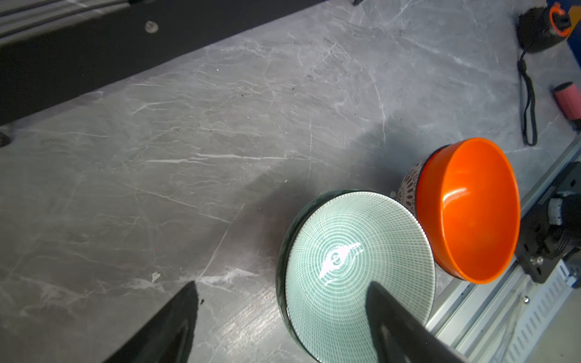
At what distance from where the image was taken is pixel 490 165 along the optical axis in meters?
0.191

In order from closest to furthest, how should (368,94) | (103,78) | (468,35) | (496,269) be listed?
(103,78) < (496,269) < (368,94) < (468,35)

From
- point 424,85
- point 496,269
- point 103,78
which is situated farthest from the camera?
point 424,85

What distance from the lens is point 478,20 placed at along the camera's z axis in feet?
1.006

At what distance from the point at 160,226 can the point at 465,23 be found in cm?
46.6

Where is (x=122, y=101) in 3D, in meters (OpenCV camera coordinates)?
(-0.140, -0.062, 0.177)

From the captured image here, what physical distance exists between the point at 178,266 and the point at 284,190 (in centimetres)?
11.2

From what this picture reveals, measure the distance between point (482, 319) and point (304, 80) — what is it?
13.56 inches

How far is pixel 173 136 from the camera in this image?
18.4 centimetres

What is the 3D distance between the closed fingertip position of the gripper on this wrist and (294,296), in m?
0.059

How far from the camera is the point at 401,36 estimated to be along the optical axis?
0.265 metres

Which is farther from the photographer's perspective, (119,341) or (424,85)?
(424,85)

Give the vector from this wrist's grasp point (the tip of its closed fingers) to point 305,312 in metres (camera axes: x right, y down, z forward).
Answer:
(0.017, 0.042, 0.055)

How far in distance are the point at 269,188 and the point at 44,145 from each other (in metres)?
0.182

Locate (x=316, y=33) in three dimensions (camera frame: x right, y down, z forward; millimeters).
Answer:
(39, -155, 233)

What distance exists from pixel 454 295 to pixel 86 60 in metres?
0.407

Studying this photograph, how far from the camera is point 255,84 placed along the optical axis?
0.685ft

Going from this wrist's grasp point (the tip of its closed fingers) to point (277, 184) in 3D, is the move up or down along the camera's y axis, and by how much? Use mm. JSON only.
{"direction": "up", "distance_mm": 45}

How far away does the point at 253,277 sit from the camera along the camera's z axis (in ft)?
0.620

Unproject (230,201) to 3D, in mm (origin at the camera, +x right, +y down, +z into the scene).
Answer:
(-49, 21, 191)

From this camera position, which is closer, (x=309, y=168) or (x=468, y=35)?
(x=309, y=168)

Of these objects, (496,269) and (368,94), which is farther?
(368,94)

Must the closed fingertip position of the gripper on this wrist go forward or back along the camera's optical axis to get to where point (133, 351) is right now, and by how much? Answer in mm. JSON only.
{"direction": "back", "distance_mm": 36}

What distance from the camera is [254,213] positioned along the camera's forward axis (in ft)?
0.640

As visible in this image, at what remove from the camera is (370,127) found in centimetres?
23.8

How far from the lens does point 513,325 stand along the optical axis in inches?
10.22

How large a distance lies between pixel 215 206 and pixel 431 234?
18.1cm
